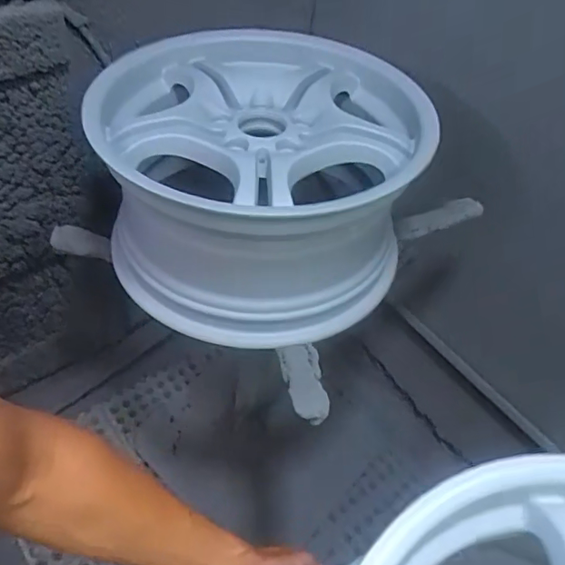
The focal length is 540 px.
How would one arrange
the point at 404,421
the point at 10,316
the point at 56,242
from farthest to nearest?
1. the point at 404,421
2. the point at 10,316
3. the point at 56,242

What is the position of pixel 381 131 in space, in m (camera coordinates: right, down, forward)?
(0.131, -0.201, 0.722)

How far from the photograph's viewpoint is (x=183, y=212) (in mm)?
623

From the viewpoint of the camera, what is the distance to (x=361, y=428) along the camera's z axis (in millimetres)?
1438

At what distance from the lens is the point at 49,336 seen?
51.23 inches

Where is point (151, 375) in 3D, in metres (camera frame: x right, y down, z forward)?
(-0.354, 0.251, 1.444)

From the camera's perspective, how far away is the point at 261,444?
1.409 meters

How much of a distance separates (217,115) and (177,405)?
0.902 metres

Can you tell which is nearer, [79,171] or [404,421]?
[79,171]

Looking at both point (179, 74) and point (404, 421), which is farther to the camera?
point (404, 421)

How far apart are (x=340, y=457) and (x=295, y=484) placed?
5.25 inches

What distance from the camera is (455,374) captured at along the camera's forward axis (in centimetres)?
136.5

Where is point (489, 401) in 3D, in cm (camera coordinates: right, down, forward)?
(50.3, 29.1, 132.6)

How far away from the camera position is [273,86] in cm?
79.8

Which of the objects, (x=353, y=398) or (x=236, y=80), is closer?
(x=236, y=80)

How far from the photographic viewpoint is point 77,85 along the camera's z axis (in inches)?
36.22

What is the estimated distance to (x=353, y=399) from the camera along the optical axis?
5.011ft

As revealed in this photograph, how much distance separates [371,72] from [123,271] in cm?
48.4

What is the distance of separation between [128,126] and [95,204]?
414 millimetres

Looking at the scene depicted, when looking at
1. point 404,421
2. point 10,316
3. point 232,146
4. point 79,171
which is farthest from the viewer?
point 404,421

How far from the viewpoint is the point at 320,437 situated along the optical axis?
1.434 metres

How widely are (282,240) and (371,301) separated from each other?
0.220 meters

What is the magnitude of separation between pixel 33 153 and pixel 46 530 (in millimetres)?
752
